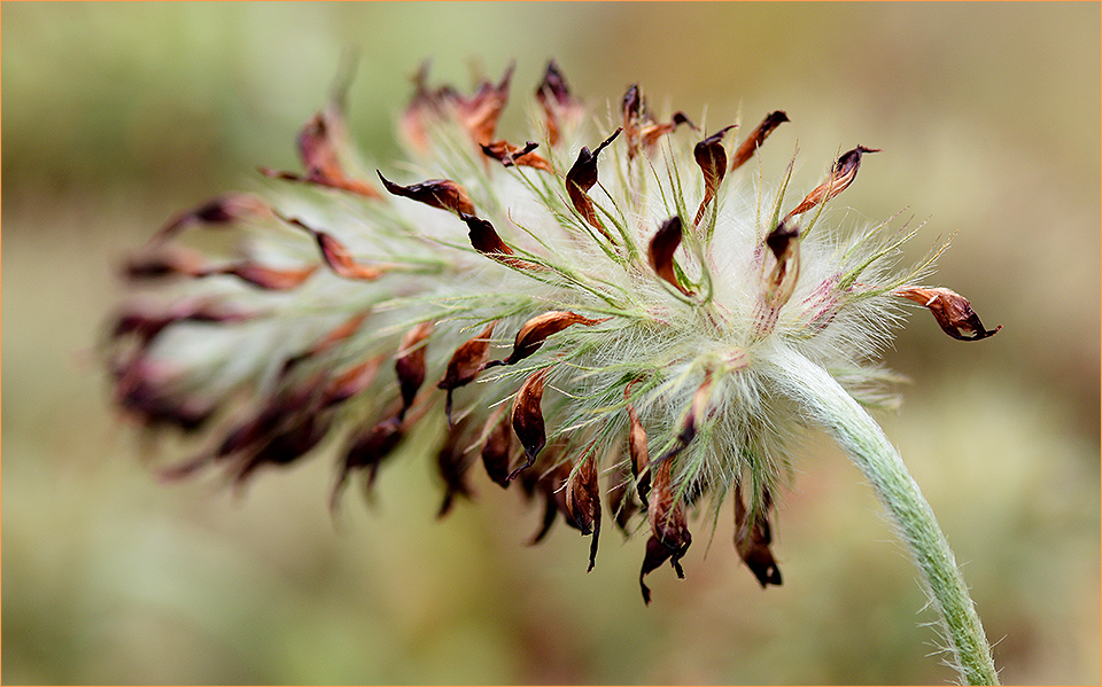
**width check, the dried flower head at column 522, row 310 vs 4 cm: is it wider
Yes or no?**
No

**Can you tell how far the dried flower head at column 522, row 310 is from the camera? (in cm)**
6.7 cm

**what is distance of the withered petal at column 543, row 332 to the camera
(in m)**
0.061 m

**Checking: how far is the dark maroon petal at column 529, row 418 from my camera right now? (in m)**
0.062 m

